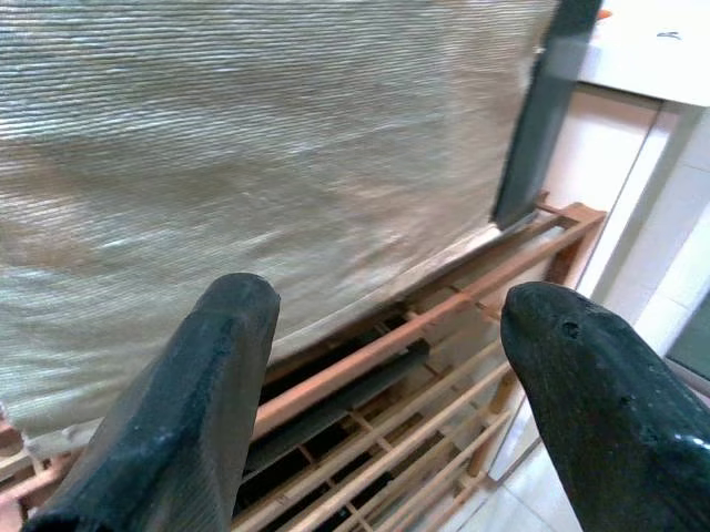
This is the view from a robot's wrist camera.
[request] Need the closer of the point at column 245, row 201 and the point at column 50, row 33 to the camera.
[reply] point at column 50, row 33
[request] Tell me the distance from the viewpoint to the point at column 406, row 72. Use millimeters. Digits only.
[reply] 223
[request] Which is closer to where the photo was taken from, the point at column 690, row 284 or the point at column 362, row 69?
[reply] point at column 362, row 69
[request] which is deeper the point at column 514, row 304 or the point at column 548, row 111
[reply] point at column 548, row 111
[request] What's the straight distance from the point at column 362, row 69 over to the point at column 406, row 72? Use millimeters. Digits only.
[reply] 31
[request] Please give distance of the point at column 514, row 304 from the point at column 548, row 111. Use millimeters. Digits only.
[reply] 317
